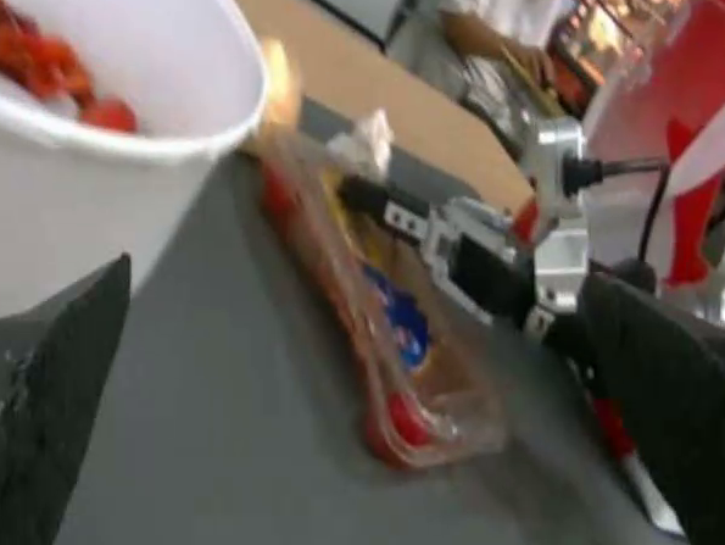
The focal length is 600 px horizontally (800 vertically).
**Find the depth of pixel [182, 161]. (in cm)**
21.6 cm

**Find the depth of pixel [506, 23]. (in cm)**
216.1 cm

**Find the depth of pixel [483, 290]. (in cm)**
37.0 cm

